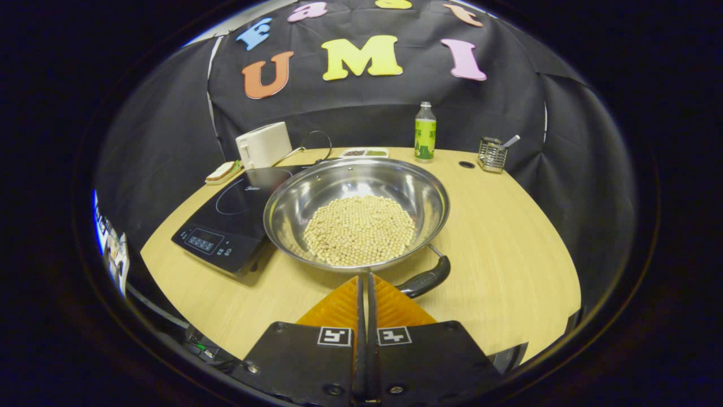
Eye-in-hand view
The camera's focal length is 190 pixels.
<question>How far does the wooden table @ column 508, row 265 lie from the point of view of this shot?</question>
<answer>Somewhere near 19.7 centimetres.</answer>
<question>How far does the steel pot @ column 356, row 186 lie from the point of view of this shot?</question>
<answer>Somewhere near 36.4 centimetres.</answer>
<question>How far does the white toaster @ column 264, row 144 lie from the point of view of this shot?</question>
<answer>Somewhere near 51.8 centimetres.</answer>
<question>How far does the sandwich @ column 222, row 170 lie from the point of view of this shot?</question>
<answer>Somewhere near 53.9 centimetres.</answer>
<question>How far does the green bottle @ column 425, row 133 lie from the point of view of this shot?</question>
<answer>Somewhere near 46.3 centimetres.</answer>
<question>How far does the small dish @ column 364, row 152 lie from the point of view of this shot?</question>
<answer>Somewhere near 60.9 centimetres.</answer>
